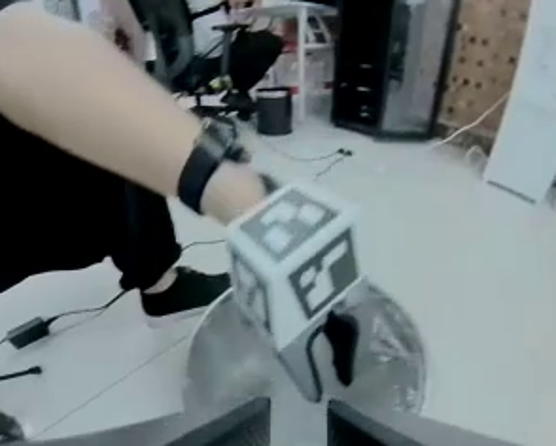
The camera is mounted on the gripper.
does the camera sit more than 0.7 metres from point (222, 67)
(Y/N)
Y
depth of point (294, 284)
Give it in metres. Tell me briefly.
Point (294, 284) lies at roughly 0.163 metres from the camera.
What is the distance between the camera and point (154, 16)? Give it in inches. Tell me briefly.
Point (154, 16) lies at roughly 51.7 inches from the camera.
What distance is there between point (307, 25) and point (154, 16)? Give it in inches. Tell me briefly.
The actual distance between point (307, 25) and point (154, 16) is close to 37.0 inches.
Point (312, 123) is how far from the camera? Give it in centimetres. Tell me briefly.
Point (312, 123) has a depth from the camera of 191.6 centimetres.
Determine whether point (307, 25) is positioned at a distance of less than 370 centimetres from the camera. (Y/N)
Y
